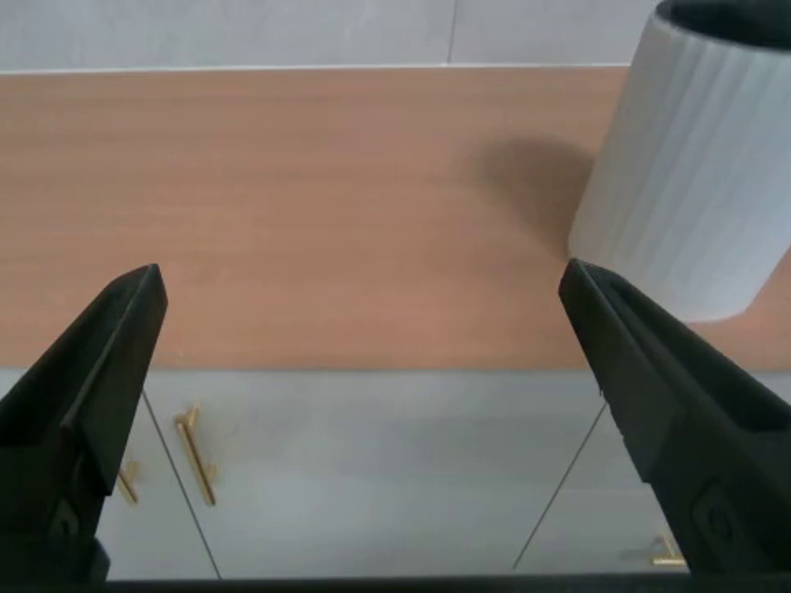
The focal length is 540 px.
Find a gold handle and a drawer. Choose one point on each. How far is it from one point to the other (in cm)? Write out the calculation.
Gold handle: at (205, 471), depth ~ 53.8 cm
Drawer: at (391, 470), depth ~ 54.5 cm
Offset across the image ~ 18.7 cm
Depth offset = 54.5 - 53.8 = 0.7 cm
Distance = sqrt(offset across the image**2 + depth offset**2) = sqrt(18.7**2 + 0.7**2) = 18.7 cm
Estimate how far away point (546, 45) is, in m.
0.828
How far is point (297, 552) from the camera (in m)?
0.741
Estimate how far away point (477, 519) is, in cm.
64.7
